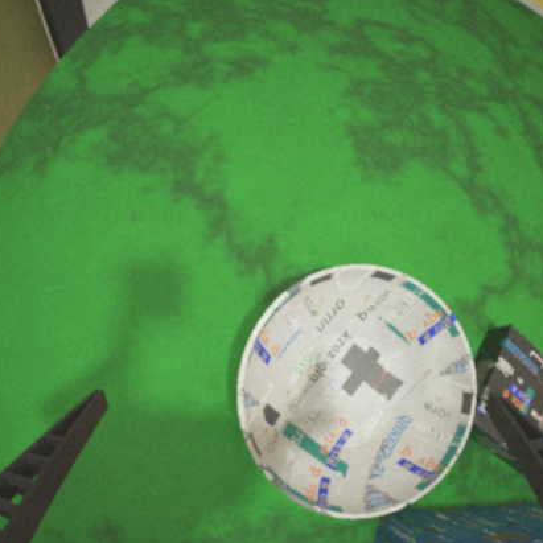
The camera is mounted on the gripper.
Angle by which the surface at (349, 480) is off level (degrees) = 50 degrees
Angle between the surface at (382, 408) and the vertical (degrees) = 90 degrees
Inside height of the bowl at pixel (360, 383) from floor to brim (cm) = 5 centimetres
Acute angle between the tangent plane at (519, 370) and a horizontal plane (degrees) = 0 degrees
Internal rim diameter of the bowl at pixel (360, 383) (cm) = 16 centimetres
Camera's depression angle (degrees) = 71 degrees
